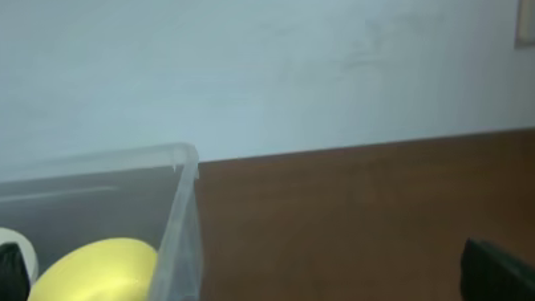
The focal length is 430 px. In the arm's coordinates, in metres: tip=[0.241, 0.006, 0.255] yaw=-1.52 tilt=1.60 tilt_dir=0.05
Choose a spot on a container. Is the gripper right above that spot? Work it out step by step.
Container: pixel (73, 202)
Spot straight below the gripper: below the image
Gap right in the image ≈ -0.212 m
Gap up in the image ≈ 0.324 m
Image right, in the arm's axes = (cos(yaw), sin(yaw)) = (cos(-1.52), sin(-1.52)) = (0.051, -0.999)
Image up, in the arm's axes = (-sin(yaw), cos(yaw)) = (0.999, 0.051)
Move = gap right × image right + gap up × image up = -0.212 × (0.051, -0.999) + 0.324 × (0.999, 0.051) = (0.313, 0.228) m
Goal = tip + move = (0.241, 0.006) + (0.313, 0.228) = (0.554, 0.234) m
Length of the move = √(0.313² + 0.228²) = 0.387 m
Lined up (within 0.02 m)? 0.387 ≥ 0.02, so no
